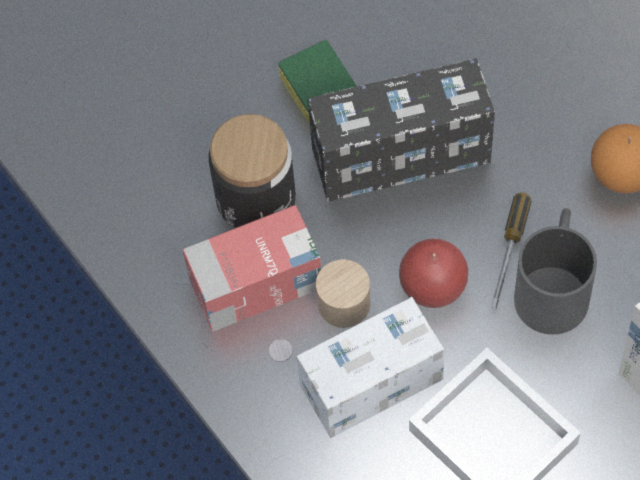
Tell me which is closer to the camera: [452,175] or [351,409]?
[351,409]

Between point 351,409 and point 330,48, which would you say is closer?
point 351,409

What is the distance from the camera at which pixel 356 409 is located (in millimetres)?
1879

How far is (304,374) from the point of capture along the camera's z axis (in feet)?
6.146

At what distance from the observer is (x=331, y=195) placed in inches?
79.16

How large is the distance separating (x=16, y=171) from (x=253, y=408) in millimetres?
363

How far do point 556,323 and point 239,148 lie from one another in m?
0.349

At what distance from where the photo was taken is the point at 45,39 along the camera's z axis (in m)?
2.121

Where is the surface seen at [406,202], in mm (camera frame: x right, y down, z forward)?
(87, -38, 2018)

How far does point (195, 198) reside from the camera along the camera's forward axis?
2.030 meters

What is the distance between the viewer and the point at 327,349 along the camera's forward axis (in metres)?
1.868

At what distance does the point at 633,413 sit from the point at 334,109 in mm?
411

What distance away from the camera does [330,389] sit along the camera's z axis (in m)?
1.850

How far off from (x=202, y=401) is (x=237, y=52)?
395mm

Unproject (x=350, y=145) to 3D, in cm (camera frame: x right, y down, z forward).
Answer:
(3.0, -9.1, 193.0)

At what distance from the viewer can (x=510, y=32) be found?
210.3 cm
